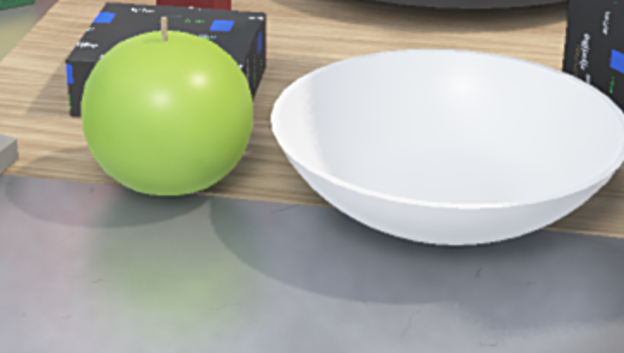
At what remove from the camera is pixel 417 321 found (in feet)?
1.79

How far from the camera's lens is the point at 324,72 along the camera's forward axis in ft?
2.13

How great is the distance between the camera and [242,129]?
608 mm

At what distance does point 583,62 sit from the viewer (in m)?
0.68

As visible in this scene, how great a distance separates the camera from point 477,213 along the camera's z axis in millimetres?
543

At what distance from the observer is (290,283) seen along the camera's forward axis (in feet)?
1.86

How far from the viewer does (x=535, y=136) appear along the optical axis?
2.132 feet

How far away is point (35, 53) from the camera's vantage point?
763 mm

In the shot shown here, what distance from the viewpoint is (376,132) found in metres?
0.66
